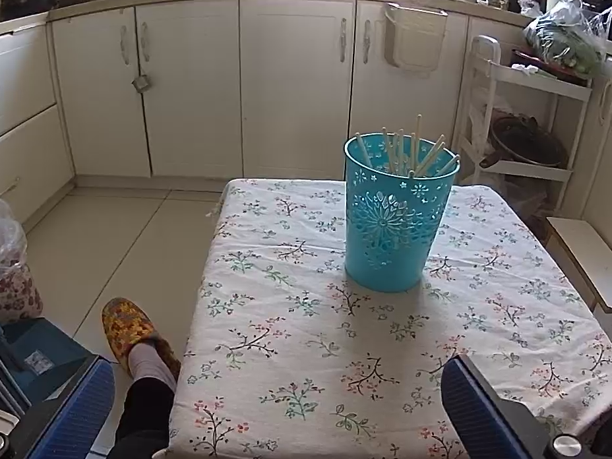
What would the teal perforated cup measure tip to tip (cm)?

18.9 cm

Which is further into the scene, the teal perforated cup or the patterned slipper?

The patterned slipper

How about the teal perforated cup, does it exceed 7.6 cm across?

Yes

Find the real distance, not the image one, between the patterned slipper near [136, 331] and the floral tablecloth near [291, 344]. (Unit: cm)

54.5 cm

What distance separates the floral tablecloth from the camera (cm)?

40.5 cm

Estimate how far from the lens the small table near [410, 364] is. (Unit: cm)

38.1 cm

